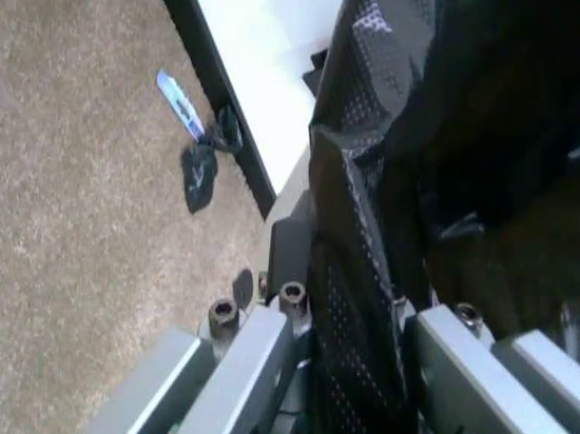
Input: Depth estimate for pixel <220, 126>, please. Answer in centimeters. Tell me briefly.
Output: Approximately 55.1 cm.
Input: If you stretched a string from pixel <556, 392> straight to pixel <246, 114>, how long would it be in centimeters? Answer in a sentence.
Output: It comes to 50.7 cm.
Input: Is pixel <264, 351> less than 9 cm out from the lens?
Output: yep
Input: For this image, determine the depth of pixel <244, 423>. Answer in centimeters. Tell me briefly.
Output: About 6.5 cm from the camera.
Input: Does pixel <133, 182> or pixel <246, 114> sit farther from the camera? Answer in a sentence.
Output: It's pixel <246, 114>.
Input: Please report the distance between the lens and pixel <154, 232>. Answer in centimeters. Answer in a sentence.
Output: It's 47.5 cm away.
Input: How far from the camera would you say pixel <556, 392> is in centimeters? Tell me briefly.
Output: Looks like 6.7 cm.
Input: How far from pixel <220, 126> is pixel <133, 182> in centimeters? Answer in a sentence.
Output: It comes to 16.3 cm.
